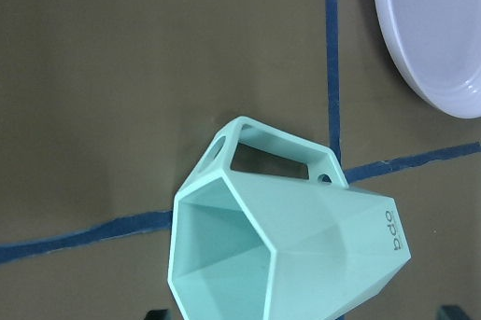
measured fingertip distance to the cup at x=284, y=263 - 2 cm
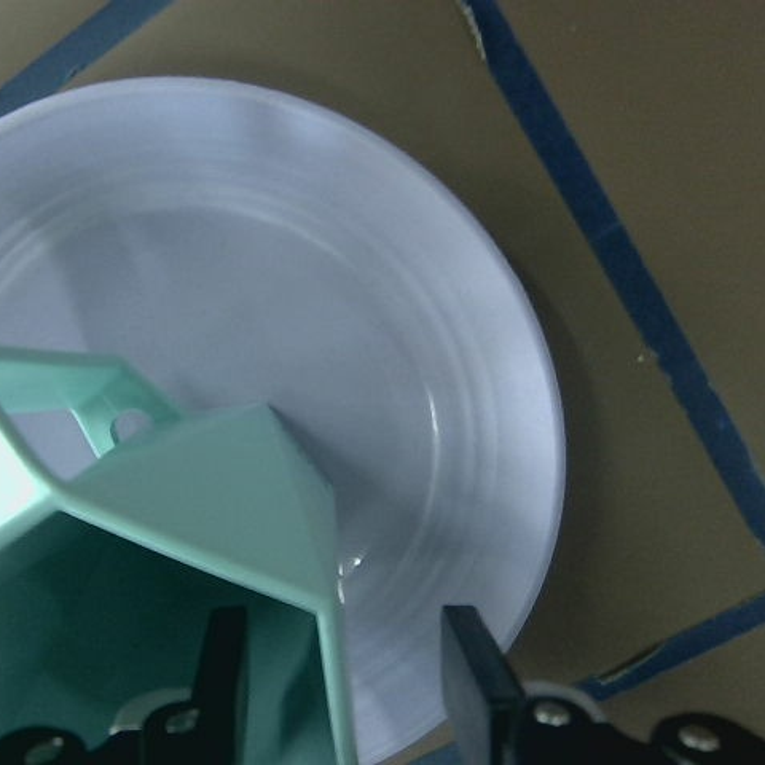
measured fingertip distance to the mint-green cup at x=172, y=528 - 7 cm
